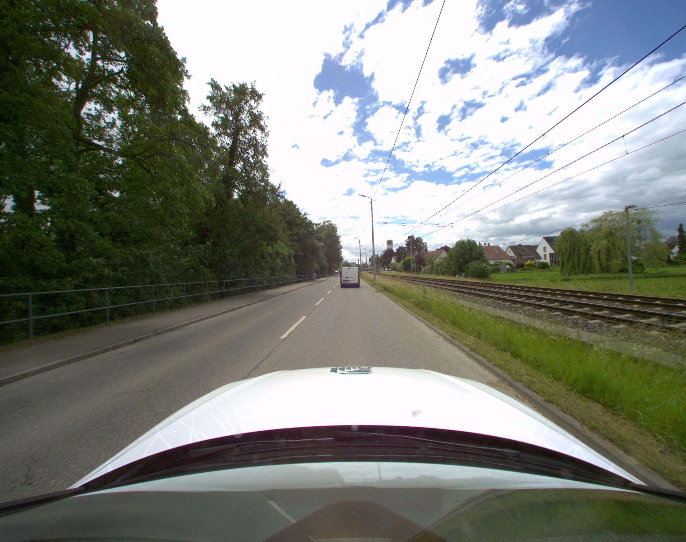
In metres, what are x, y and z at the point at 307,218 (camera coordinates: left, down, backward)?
(7.35, -9.10, -46.77)

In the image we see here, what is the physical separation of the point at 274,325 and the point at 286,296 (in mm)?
10306

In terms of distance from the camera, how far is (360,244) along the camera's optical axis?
58.6 meters

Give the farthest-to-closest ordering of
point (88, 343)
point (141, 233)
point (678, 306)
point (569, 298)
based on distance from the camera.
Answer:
point (141, 233), point (569, 298), point (678, 306), point (88, 343)

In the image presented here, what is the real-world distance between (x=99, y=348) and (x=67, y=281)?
3563 mm

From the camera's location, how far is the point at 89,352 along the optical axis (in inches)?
209

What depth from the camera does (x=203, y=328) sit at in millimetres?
7843

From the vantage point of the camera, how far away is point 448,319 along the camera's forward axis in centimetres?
716

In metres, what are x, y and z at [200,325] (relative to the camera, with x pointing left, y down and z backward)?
(4.73, 1.78, -8.26)

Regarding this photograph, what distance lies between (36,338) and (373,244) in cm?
2251

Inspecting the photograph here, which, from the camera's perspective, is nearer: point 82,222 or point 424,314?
point 424,314

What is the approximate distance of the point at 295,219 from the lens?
45.6 metres

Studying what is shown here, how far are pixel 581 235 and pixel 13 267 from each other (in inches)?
2882

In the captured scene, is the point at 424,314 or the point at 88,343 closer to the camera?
the point at 88,343

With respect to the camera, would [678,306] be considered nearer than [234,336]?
No

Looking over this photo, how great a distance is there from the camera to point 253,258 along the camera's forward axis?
21016 mm

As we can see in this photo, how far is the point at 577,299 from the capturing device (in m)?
10.5

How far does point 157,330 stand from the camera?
7300mm

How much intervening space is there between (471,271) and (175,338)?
45.2m

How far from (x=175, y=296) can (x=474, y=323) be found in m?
12.8

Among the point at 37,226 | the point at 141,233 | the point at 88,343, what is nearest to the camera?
the point at 88,343

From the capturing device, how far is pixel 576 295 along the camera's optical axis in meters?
11.7

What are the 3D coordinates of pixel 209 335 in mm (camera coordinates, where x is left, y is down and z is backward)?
(3663, 1720, -6782)
